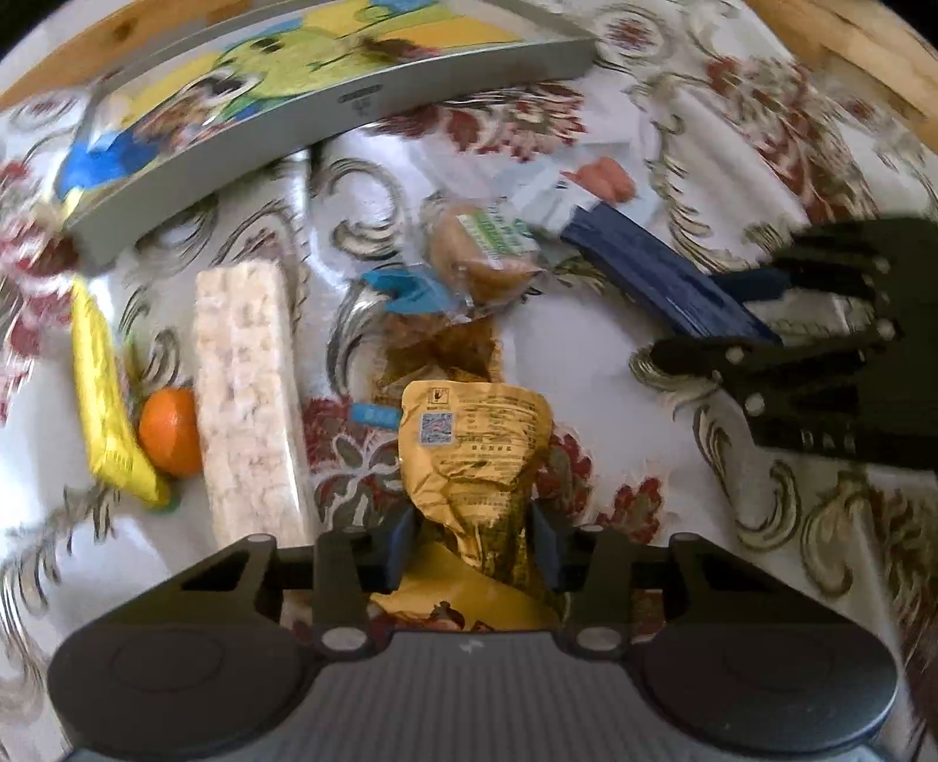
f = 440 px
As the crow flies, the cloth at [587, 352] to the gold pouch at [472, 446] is 7.4 cm.
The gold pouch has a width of 4.7 cm.
